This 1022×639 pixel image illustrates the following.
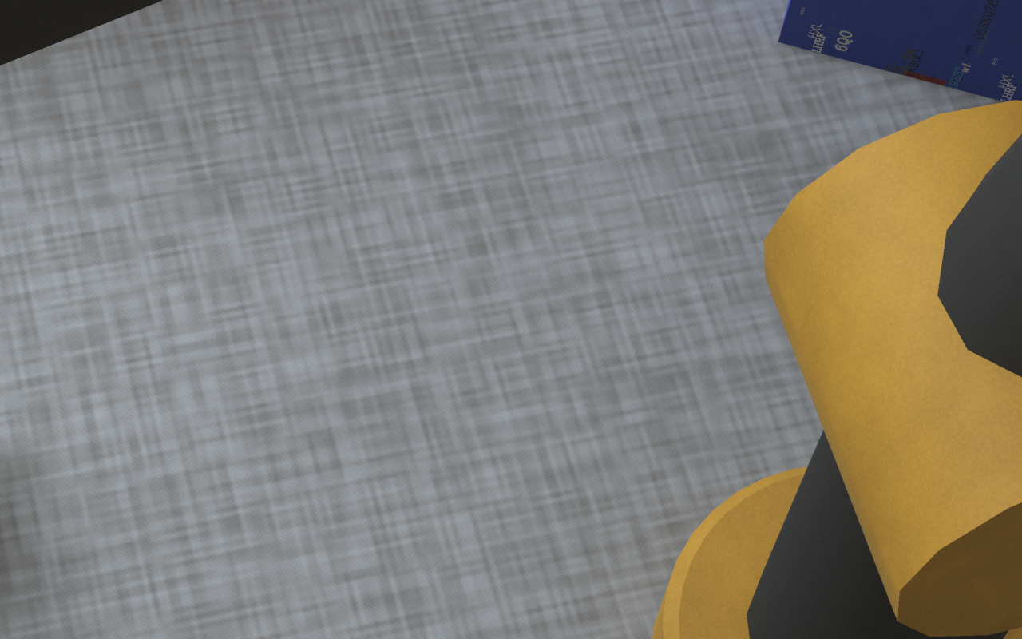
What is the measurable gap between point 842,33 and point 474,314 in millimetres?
163

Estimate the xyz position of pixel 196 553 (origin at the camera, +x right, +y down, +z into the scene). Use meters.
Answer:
(-0.093, 0.069, 0.745)

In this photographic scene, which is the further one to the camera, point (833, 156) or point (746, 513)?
point (833, 156)

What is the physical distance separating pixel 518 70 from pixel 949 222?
0.309 metres

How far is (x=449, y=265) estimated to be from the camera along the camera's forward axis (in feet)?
2.635

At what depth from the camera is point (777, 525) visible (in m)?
0.728

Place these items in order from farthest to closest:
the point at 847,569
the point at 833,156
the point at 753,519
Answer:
the point at 833,156
the point at 753,519
the point at 847,569

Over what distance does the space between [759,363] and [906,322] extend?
0.798ft

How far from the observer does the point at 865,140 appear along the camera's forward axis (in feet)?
2.767

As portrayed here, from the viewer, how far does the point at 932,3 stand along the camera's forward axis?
0.823 m

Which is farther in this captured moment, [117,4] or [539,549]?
[539,549]

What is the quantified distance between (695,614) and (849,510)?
113mm

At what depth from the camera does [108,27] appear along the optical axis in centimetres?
83.7

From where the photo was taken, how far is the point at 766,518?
72.9 cm

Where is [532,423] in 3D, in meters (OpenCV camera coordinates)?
(0.006, 0.032, 0.777)

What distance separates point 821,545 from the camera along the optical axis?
0.631m

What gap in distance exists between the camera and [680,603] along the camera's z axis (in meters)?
0.713

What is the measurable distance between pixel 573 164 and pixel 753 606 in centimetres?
18.5

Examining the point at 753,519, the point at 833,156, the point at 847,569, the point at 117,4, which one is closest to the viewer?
the point at 117,4

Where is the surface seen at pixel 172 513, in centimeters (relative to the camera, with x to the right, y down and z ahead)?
(-10.0, 5.8, 75.0)

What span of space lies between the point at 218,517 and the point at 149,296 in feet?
0.259

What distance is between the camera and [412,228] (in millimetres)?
809
